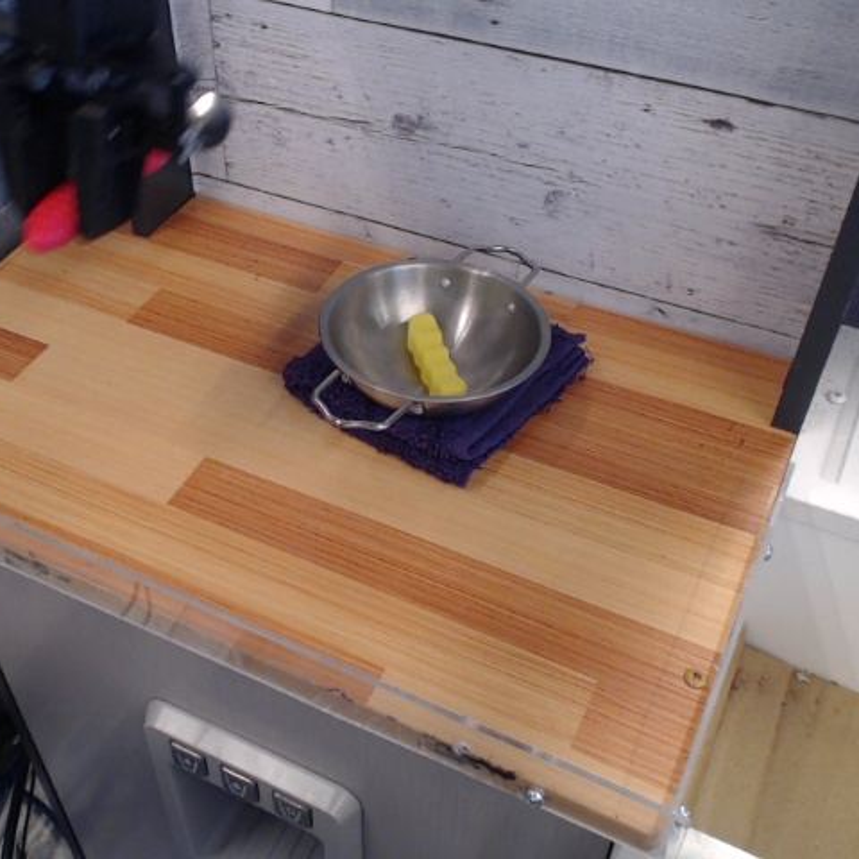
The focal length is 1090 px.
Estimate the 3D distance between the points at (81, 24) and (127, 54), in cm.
1.8
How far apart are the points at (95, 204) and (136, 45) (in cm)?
5.6
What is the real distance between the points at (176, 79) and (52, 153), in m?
0.077
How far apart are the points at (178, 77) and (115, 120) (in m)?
0.029
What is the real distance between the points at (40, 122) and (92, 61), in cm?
4.6
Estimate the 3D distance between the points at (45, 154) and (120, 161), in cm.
4.2
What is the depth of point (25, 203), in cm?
40.3
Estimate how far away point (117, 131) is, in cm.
37.0
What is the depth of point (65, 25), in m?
0.356
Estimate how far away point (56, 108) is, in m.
0.382
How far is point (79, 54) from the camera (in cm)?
36.0
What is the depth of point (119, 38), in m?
0.375
